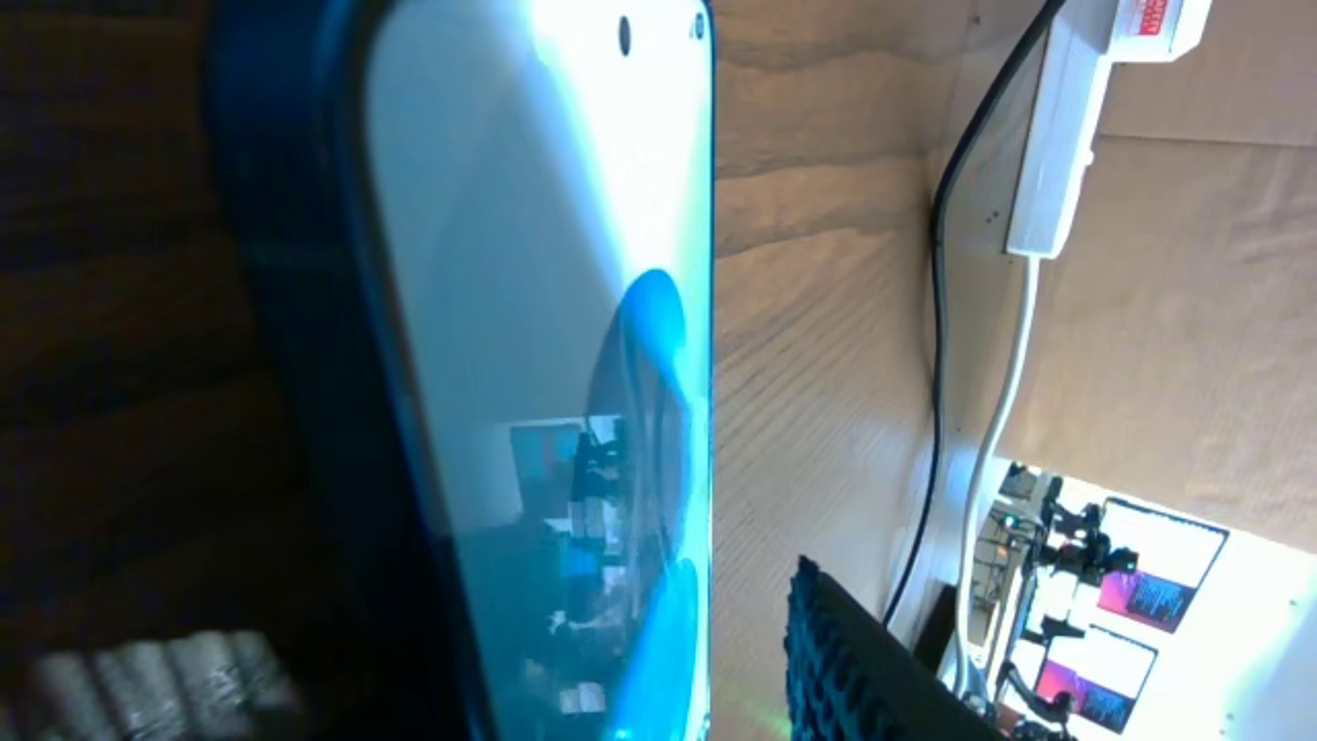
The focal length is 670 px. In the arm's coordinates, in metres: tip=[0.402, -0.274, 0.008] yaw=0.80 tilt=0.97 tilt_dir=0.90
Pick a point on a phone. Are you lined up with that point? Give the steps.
Phone: pixel (464, 140)
Where the gripper would land if lowered vertically: (624, 591)
Offset right in the picture ≈ -0.020 m
Offset up in the picture ≈ 0.064 m
Picture right, in the arm's axes = (cos(yaw), sin(yaw)) = (cos(0.80), sin(0.80)) = (0.697, 0.717)
Picture up, in the arm's axes = (-sin(yaw), cos(yaw)) = (-0.717, 0.697)
Move = offset right × picture right + offset up × picture up = -0.020 × (0.697, 0.717) + 0.064 × (-0.717, 0.697) = (-0.060, 0.030) m
Goal = tip + move = (0.402, -0.274) + (-0.060, 0.030) = (0.342, -0.244) m
Distance to move = √((-0.060)² + 0.030²) = 0.067 m
Lined up (within 0.02 m)? 0.067 ≥ 0.02, so no
